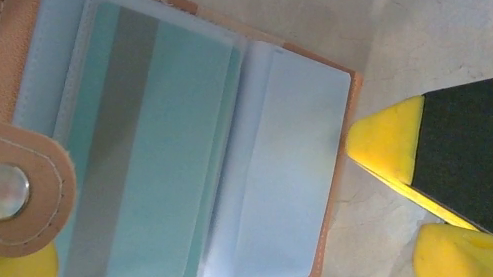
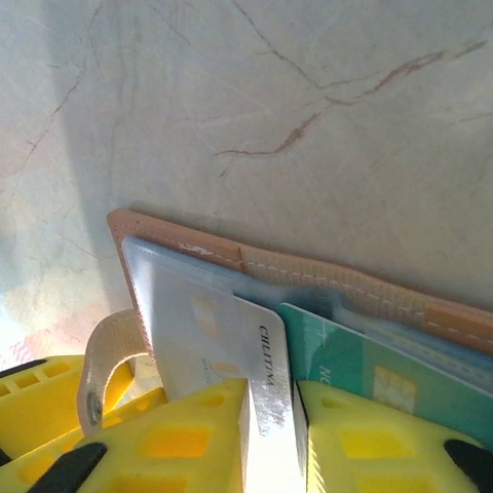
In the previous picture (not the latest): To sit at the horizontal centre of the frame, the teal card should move right.
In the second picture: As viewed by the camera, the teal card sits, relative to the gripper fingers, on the right.
